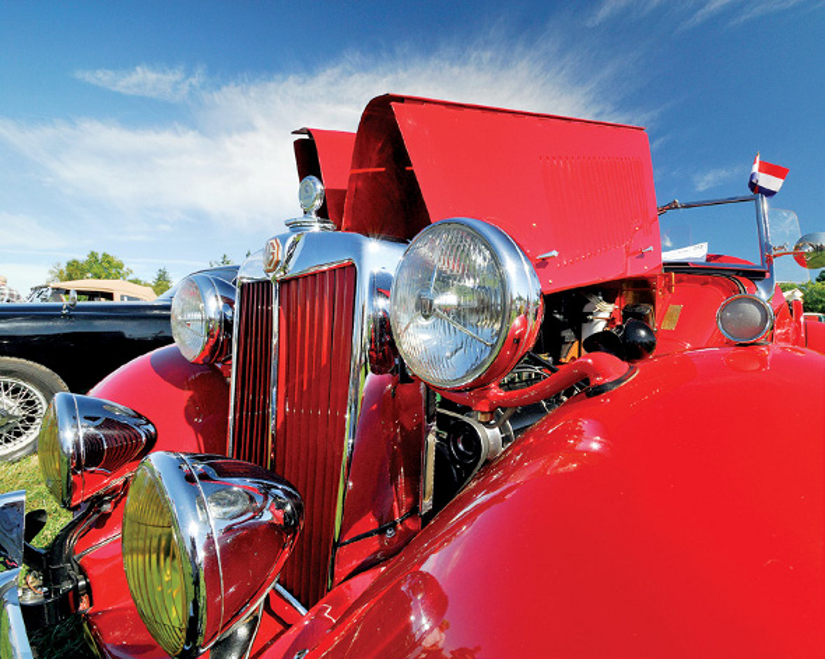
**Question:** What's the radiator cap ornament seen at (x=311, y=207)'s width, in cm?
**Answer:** 7.2cm

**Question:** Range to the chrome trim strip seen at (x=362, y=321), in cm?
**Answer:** 89.0cm

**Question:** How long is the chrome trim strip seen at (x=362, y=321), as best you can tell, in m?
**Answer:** 0.553m

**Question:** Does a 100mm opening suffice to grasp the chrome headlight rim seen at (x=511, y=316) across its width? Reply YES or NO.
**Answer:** NO

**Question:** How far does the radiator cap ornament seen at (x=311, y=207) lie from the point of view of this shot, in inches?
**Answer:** 43.2in

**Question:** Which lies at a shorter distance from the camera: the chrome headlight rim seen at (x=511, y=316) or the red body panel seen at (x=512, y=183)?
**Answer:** the chrome headlight rim

